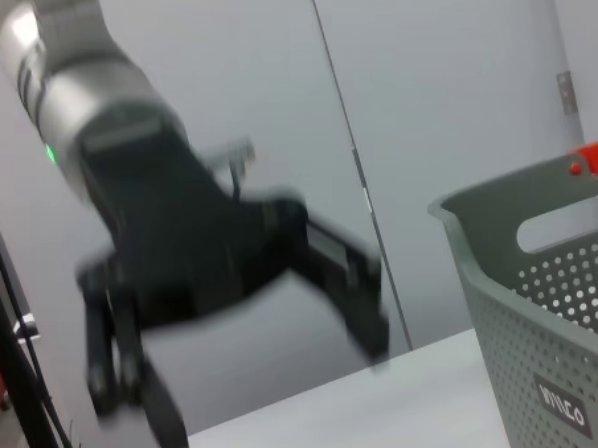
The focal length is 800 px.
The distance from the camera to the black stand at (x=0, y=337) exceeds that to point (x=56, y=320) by 10.1 inches.
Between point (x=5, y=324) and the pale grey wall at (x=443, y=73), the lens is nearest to the pale grey wall at (x=443, y=73).
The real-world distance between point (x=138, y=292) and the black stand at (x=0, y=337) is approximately 33.5 inches.
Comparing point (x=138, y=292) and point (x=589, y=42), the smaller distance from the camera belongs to point (x=138, y=292).
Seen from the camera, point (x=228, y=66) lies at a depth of 33.4 inches.
